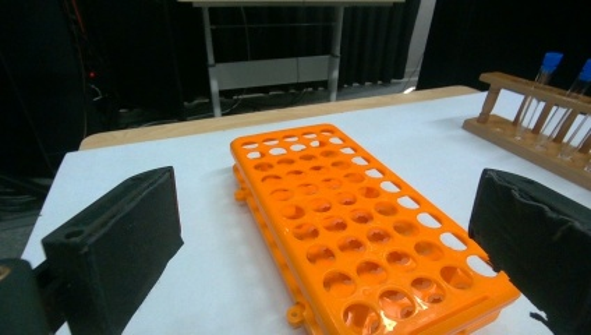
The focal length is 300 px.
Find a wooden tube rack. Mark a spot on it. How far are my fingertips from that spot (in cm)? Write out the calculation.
Where the fingertips would meet: at (323, 185), depth: about 11.2 cm
Wooden tube rack: at (489, 126), depth: about 44.5 cm
Forward = object depth - fingertip depth = 44.5 - 11.2 = 33.3 cm
Right of the fingertips: about 27.9 cm
Down from the fingertips: about -6.8 cm
Straight-line distance = sqrt(forward^2 + right^2 + down^2) = sqrt(33.3^2 + 27.9^2 + (-6.8)^2) = 44.0 cm
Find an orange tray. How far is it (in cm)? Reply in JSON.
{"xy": [386, 271], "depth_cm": 18.3}
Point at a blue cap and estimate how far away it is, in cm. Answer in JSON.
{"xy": [552, 57], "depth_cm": 35.0}
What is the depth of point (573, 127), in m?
0.484
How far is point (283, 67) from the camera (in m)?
1.820
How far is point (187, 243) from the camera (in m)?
0.259
